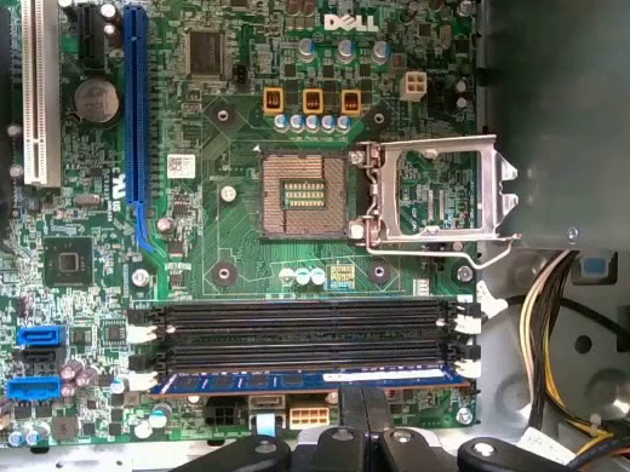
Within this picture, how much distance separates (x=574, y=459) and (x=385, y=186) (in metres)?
0.147

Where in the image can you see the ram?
(304, 379)

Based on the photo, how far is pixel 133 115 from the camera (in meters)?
0.221

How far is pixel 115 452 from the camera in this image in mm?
233

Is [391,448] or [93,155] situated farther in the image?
[93,155]

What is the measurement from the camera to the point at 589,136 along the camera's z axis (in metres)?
0.162

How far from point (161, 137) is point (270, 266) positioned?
0.079 metres

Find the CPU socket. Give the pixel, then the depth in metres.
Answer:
(304, 194), 0.230 metres

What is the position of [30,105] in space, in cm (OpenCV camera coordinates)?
(-12.2, -5.6, 21.0)

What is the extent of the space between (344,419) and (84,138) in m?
0.176

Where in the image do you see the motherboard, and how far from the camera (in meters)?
(219, 212), 0.229 meters

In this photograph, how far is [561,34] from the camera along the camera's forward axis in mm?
180

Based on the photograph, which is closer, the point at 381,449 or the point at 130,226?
the point at 381,449

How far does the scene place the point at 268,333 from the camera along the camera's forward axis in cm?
22.5

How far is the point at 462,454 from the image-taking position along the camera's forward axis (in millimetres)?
105

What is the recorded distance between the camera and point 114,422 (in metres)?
0.225

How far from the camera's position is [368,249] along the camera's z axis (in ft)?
0.746

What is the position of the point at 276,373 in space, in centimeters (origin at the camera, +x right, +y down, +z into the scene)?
(-1.7, 6.3, 21.7)
